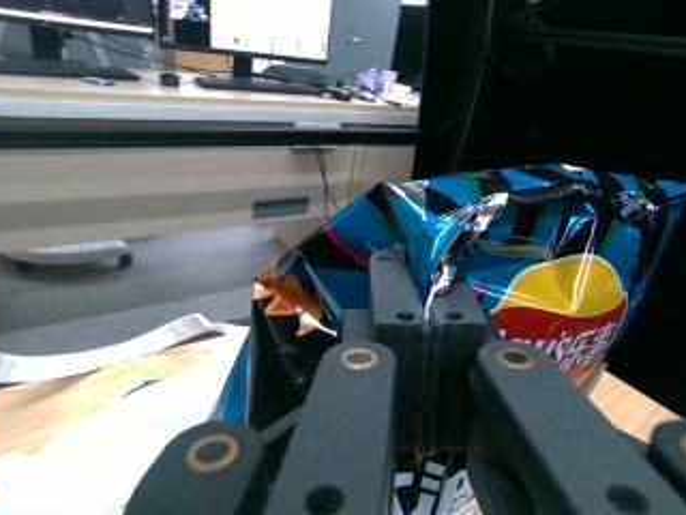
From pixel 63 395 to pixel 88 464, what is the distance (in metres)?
0.151

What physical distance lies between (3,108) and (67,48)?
0.540 metres

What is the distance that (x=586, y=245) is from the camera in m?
0.139

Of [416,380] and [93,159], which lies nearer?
[416,380]

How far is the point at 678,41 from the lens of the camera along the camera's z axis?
1.009 meters

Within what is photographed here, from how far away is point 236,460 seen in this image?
5.5cm

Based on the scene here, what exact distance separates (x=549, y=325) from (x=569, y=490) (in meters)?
0.098

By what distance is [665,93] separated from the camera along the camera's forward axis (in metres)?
1.071

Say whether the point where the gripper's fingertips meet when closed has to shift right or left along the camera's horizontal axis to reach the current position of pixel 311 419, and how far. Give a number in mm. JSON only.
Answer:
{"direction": "left", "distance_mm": 18}

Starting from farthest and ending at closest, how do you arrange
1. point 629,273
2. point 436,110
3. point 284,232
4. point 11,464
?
point 284,232, point 436,110, point 11,464, point 629,273

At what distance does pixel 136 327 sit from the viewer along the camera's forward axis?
1.529 meters

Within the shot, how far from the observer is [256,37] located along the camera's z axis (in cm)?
163.8

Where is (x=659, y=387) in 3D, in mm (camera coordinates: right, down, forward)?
(836, 343, 1185)

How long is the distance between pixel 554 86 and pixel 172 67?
50.82 inches

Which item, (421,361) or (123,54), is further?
(123,54)

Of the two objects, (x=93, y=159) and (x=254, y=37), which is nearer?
(x=93, y=159)

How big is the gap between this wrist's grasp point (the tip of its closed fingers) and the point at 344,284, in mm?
29

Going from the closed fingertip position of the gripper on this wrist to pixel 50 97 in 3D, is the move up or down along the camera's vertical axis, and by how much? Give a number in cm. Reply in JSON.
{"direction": "up", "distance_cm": 37.9}

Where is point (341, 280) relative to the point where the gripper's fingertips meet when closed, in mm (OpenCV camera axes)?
(-15, -1, 26)

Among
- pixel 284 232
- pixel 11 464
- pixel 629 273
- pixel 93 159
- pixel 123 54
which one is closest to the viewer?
pixel 629 273

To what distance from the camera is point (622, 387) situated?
21.62 inches

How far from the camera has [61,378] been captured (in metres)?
0.468

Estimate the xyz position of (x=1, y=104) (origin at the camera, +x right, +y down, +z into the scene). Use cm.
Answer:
(-75.4, -33.9, 105.4)

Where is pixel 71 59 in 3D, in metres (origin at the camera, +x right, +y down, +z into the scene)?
(-0.846, -0.620, 1.481)

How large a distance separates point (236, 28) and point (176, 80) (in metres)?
0.329

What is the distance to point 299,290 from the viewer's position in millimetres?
146

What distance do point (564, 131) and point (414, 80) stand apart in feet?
3.436
